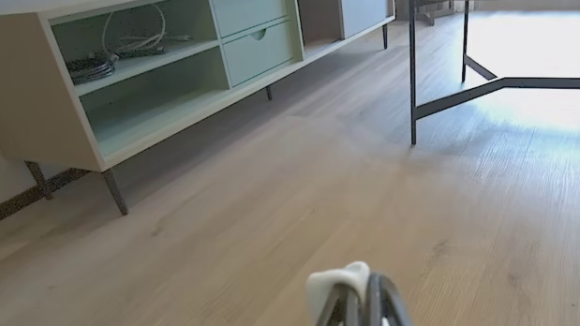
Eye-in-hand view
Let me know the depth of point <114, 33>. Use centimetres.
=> Measured from the camera, point <114, 33> is 151.6 cm away.
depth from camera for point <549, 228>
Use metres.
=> Point <549, 228> lies at roughly 0.937 m from the camera.
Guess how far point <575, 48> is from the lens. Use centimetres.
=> In camera coordinates, point <575, 48> has a depth of 210.0 cm.
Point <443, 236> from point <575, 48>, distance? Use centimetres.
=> The estimated distance from point <575, 48> to point <443, 236> is 167.4 cm.
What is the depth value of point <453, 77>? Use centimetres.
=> Relative to the camera, point <453, 77> sits at a depth of 198.4 cm.
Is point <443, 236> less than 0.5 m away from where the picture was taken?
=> No.
